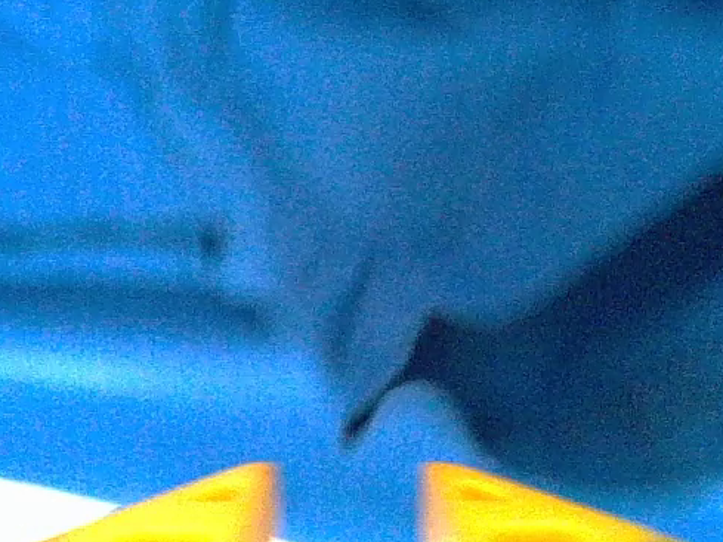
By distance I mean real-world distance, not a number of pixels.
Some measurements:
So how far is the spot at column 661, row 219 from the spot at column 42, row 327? Approximately 16.8 cm.
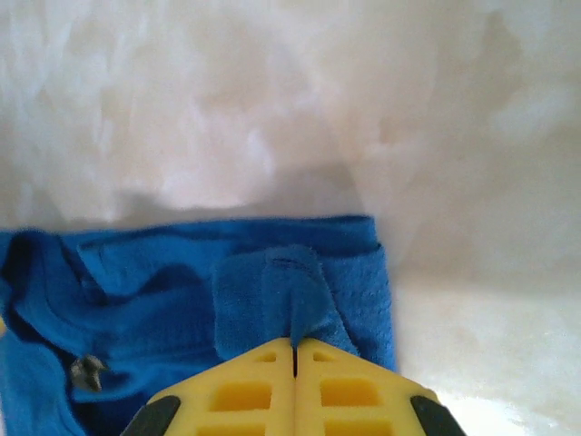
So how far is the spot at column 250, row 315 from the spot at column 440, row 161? Approximately 7.3 cm.
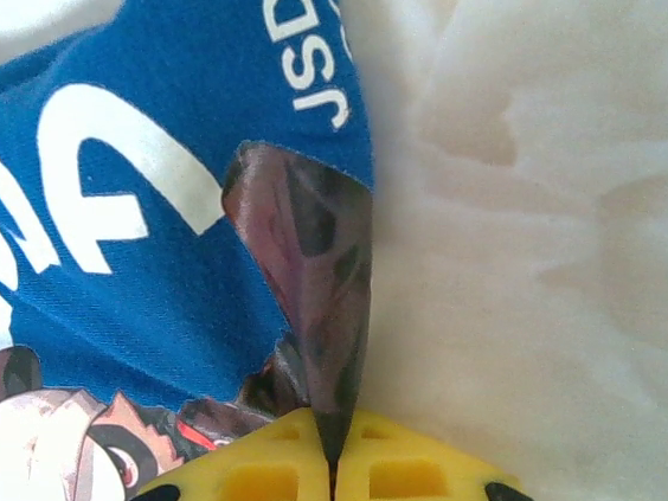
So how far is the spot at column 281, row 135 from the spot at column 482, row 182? Approximately 3.2 cm.
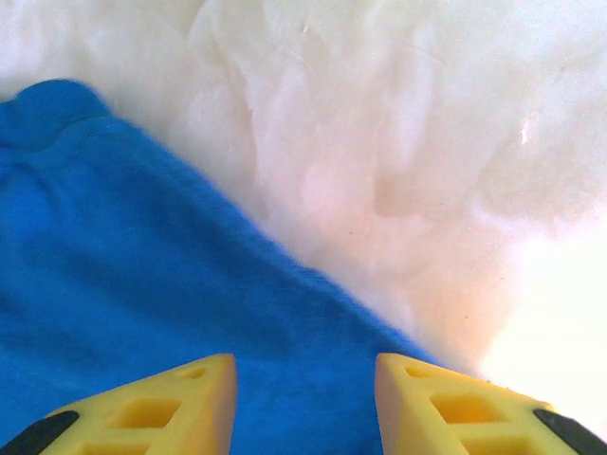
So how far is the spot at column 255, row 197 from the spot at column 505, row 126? Approximately 6.5 cm.
